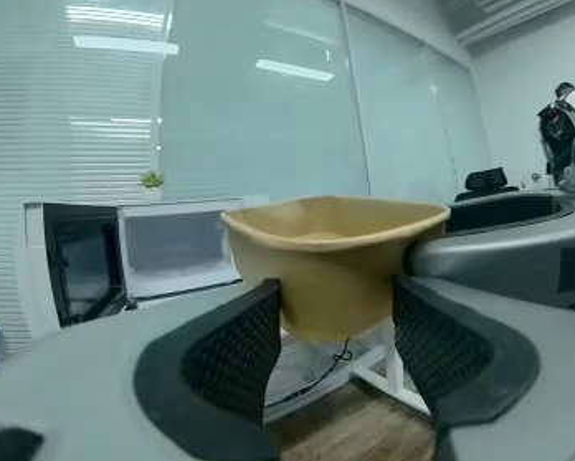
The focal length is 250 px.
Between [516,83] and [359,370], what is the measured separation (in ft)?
10.71

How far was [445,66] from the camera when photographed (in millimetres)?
1812

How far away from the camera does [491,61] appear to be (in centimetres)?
193.2

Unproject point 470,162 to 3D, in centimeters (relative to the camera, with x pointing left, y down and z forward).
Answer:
(-177.0, -57.2, 197.5)

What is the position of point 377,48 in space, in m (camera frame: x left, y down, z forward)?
(-0.617, -1.260, 1.361)

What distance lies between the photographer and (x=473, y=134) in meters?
2.05

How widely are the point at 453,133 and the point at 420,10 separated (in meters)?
1.34

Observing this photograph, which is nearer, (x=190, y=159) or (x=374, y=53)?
(x=190, y=159)

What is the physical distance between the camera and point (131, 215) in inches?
24.07

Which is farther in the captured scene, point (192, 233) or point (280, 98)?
point (280, 98)

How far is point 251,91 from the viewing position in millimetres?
1018

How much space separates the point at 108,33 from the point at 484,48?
3.73 meters

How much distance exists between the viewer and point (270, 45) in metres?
1.03

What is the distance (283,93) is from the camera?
42.82 inches

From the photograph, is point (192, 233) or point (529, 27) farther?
point (529, 27)

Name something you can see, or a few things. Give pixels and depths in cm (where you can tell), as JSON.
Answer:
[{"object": "microwave", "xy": [129, 251]}, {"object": "container", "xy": [331, 263], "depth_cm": 9.1}]

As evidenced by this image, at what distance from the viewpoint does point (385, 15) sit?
1.37 m

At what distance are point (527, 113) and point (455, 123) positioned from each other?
1.11 metres
